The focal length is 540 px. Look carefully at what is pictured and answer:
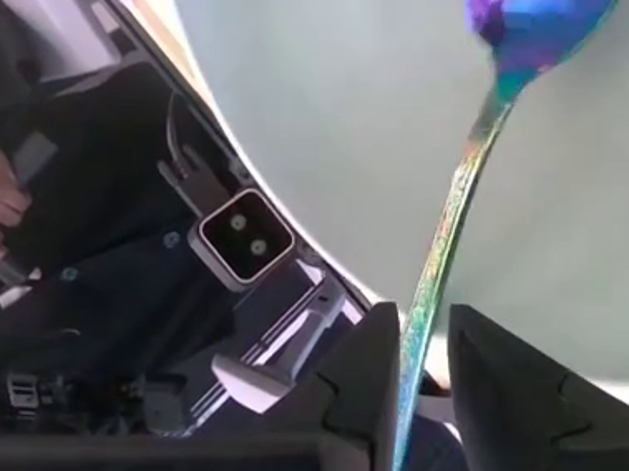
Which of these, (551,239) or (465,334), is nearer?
(465,334)

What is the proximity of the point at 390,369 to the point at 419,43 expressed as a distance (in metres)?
0.101

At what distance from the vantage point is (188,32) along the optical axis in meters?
0.138

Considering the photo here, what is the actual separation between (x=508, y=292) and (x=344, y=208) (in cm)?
5.1

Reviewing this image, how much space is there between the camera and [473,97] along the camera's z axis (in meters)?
0.146

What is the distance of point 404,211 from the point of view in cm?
14.9

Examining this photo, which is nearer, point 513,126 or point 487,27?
point 487,27

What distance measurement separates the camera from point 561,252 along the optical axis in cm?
12.7

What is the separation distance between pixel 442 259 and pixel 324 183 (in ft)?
0.141

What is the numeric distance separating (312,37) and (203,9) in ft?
0.093

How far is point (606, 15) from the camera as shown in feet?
0.340

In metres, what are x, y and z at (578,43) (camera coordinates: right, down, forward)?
(0.057, -0.041, 0.109)

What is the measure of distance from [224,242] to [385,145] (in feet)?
0.560

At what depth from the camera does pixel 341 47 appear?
0.479 ft

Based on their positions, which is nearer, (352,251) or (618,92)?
(618,92)

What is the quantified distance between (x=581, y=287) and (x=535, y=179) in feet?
0.106

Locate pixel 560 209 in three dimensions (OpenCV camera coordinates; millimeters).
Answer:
(63, -7, 131)

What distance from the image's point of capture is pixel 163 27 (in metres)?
0.299

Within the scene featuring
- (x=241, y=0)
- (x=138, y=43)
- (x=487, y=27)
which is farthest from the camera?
(x=138, y=43)

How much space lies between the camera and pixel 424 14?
14.1 centimetres

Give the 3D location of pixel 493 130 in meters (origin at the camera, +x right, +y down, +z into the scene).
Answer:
(0.043, -0.025, 0.125)

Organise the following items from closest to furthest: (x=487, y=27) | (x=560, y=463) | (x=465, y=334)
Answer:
(x=560, y=463) → (x=465, y=334) → (x=487, y=27)

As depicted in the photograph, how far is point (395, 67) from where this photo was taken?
5.81 inches
